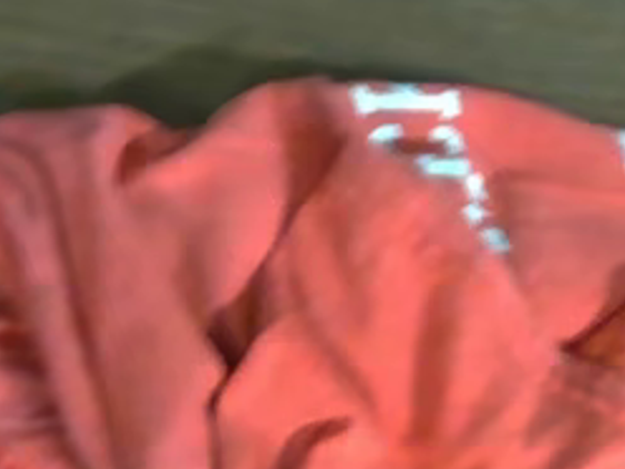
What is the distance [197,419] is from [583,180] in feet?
0.54

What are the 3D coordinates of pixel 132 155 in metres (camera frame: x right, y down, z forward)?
(-0.047, -0.021, 0.226)

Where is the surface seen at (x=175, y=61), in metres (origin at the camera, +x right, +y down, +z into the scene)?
(-0.041, -0.052, 0.259)

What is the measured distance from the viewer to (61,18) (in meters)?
0.25

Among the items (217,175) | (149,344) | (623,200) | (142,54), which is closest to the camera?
(149,344)

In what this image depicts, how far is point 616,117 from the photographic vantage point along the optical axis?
0.31 m

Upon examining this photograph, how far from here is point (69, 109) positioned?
0.23 m

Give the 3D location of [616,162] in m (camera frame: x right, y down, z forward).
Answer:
(0.112, -0.027, 0.291)

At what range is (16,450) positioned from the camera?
20.1cm

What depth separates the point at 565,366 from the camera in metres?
0.26

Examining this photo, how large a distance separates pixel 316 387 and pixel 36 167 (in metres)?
0.09

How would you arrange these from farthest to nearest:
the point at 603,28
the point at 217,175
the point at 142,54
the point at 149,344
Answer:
the point at 603,28, the point at 142,54, the point at 217,175, the point at 149,344

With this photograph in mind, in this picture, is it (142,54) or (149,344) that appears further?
(142,54)

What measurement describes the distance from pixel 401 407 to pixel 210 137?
96 mm

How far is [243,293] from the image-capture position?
231mm

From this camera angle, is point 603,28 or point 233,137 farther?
point 603,28

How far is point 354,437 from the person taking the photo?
0.750 ft

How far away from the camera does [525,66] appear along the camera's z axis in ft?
0.99

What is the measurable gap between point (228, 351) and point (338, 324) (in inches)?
1.28

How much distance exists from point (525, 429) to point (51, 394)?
0.448ft

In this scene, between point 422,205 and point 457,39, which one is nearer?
point 422,205

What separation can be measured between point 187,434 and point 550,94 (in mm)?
188

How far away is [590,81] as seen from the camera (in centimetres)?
31.2
